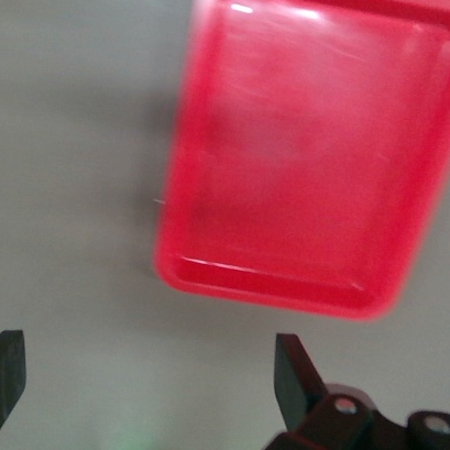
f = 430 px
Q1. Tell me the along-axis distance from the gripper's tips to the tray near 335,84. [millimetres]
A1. 264 millimeters

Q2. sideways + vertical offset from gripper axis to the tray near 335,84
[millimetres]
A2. right by 162 millimeters; up by 131 millimeters

